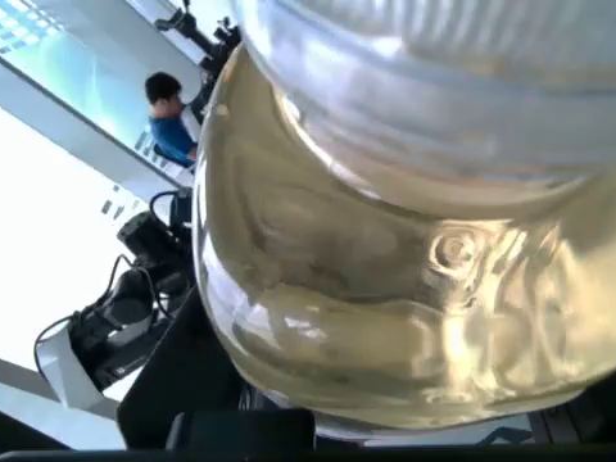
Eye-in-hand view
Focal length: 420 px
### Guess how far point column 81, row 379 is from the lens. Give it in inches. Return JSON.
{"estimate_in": 29.1}

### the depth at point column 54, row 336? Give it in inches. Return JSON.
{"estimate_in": 28.8}

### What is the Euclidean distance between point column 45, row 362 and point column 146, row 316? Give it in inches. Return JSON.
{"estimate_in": 7.3}

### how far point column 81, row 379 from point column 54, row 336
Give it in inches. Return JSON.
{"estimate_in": 3.4}

